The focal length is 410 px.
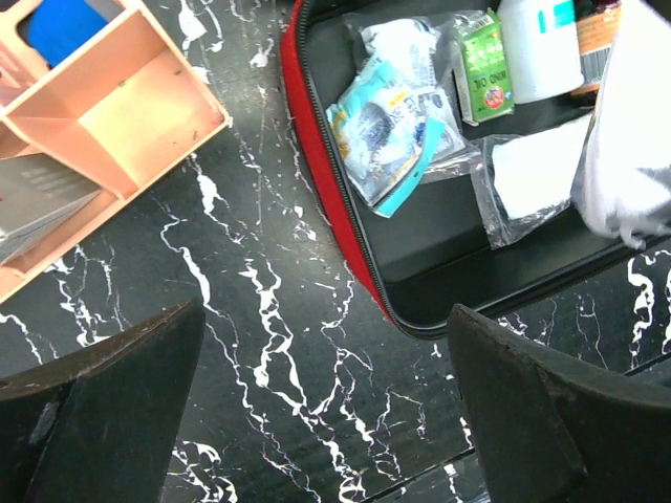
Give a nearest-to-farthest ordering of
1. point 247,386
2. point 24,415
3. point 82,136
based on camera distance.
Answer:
point 24,415 < point 82,136 < point 247,386

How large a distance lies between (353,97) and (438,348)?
9.29 inches

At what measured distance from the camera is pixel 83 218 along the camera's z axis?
10.17 inches

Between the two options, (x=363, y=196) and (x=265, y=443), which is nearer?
(x=363, y=196)

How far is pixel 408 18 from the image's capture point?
25.6 centimetres

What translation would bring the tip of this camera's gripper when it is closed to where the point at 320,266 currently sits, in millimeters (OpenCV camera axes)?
(-4, -9, 184)

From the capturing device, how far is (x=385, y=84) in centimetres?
25.8

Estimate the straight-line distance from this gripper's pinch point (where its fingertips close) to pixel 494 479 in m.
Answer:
0.074

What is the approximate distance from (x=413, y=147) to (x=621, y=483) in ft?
0.745

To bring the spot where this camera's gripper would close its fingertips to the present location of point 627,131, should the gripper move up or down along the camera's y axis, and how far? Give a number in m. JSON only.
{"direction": "up", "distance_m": 0.071}

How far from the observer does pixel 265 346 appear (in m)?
0.346

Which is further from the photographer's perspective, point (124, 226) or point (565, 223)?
point (565, 223)

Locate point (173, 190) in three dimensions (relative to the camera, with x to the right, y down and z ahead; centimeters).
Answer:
(-11.1, -4.6, 29.5)

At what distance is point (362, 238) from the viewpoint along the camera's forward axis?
0.247m

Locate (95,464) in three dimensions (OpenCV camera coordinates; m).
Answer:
(-0.046, 0.042, 0.081)

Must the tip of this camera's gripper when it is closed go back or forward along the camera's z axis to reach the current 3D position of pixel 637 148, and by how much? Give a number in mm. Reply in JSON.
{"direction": "forward", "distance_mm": 26}

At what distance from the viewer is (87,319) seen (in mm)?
310

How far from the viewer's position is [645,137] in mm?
172

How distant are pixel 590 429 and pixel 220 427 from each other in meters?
0.348

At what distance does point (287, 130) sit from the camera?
0.298 meters

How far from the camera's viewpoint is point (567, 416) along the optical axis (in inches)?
2.84

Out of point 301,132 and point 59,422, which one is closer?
point 59,422

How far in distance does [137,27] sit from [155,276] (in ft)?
0.564

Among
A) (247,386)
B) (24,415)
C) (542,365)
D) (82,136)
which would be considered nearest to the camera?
(24,415)

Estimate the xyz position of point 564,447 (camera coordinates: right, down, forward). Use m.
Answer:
(0.042, 0.035, 0.073)

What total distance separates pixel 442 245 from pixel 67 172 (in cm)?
26.9

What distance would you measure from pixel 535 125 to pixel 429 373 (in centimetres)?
23.4
